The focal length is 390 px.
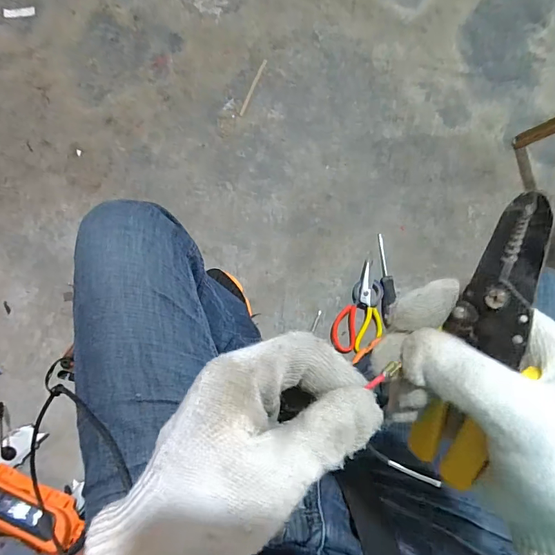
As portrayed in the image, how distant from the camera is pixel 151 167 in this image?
34.03 inches

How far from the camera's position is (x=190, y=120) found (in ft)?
2.897

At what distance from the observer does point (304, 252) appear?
0.848 metres

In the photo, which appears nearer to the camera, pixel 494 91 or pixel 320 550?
pixel 320 550

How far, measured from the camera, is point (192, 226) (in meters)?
0.847

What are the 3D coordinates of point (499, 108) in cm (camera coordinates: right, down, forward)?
(49.9, -38.0, 87.3)

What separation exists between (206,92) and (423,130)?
19.61 inches

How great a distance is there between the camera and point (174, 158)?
0.869 metres

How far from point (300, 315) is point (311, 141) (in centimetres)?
39.2

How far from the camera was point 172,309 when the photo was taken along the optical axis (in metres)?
0.383

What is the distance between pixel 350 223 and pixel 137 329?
0.590 meters

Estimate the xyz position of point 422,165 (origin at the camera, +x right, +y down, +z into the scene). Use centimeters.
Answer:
(32.5, -25.1, 86.9)

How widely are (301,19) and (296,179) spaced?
406 mm

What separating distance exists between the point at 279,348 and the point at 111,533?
11.0 centimetres

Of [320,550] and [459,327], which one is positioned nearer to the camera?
[459,327]

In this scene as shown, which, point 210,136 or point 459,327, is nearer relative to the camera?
point 459,327

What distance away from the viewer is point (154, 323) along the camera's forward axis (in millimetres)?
366

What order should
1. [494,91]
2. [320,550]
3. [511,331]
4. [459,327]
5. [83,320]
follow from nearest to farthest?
[511,331], [459,327], [320,550], [83,320], [494,91]

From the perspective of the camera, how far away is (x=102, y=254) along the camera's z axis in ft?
1.231

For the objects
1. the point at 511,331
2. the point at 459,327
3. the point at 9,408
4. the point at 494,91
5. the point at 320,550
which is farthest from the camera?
the point at 494,91

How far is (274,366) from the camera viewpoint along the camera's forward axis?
0.182 metres

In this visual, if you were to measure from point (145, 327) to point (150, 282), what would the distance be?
4.4cm

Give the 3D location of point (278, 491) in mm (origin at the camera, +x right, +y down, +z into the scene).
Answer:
(1, 89, 161)
